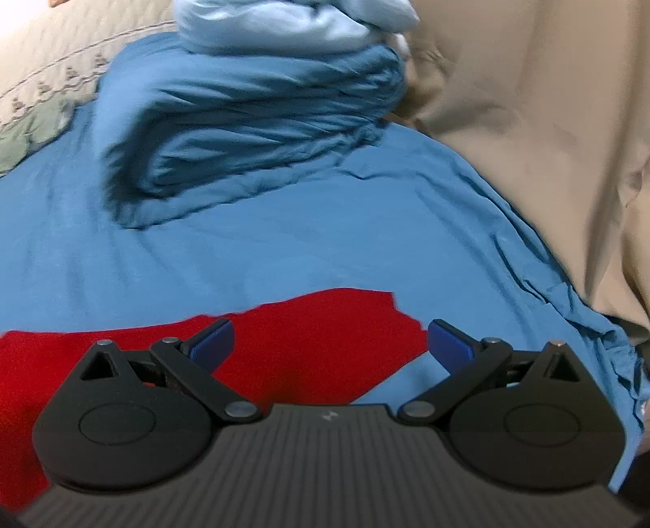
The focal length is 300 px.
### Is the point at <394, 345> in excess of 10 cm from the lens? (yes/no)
yes

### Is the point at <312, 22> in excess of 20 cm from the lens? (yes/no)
yes

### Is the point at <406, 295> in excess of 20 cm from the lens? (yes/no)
yes

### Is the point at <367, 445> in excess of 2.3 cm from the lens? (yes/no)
yes

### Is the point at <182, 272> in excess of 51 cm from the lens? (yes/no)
no

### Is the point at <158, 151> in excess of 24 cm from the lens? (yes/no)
yes

